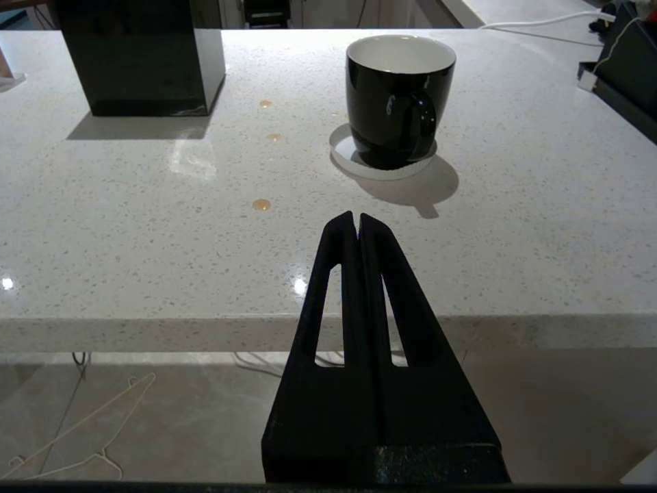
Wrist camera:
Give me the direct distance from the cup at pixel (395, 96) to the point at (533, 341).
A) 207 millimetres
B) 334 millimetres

A)

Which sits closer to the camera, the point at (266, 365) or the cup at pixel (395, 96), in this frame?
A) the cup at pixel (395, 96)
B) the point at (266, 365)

A)

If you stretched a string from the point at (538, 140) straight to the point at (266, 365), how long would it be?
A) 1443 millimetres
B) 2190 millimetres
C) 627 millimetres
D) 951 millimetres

D)

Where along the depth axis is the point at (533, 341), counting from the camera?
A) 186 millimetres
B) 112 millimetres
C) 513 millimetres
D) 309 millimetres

D)

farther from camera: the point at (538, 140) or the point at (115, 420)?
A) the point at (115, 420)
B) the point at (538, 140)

A)

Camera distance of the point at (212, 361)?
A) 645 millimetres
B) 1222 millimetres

B)

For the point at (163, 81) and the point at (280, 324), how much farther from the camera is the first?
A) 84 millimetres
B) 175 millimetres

B)

